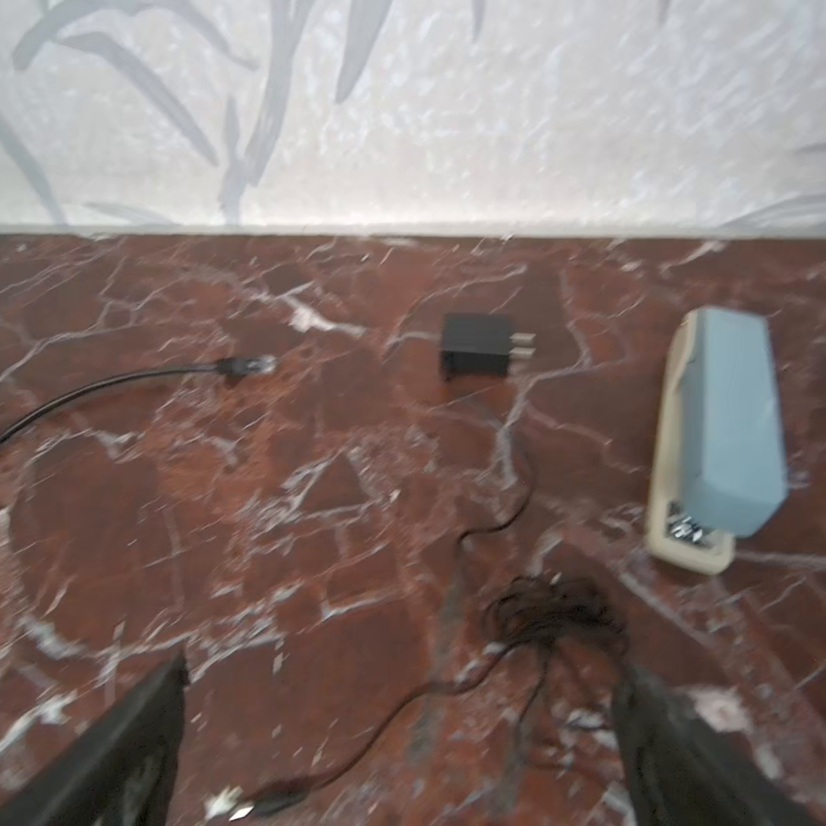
If each half of the frame held a separate inventory, which half's inventory, left or right, would contain the stapler?
=> right
Should a rope on the stapler be pulled leftwards to centre it in the frame?
=> yes
